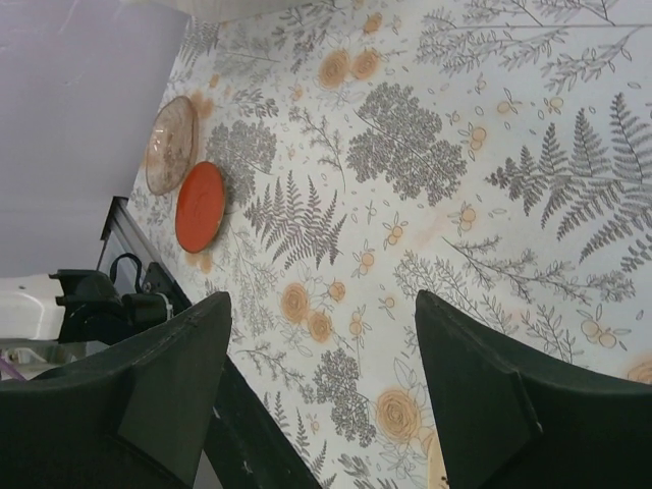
* **depth reading for point 535,459:** 6.6 centimetres
* **point 82,376 distance to camera:** 7.1 centimetres
* **camera distance difference point 53,74 vs point 145,399:** 51.5 centimetres
* **nearer the camera, point 130,141 or point 118,371:** point 118,371
* **depth reading for point 42,400:** 5.1 centimetres
